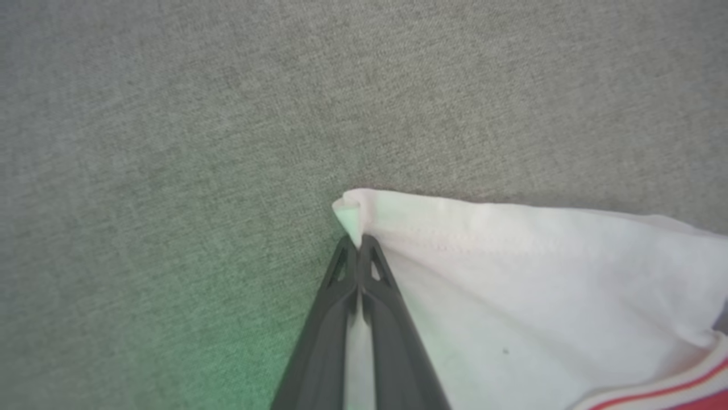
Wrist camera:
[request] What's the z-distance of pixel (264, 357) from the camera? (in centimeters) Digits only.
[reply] 9.1
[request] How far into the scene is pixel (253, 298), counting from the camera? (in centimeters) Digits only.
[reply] 9.1
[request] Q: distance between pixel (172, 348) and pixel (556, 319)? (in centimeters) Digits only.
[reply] 13.1
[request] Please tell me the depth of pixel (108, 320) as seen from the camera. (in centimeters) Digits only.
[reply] 8.8
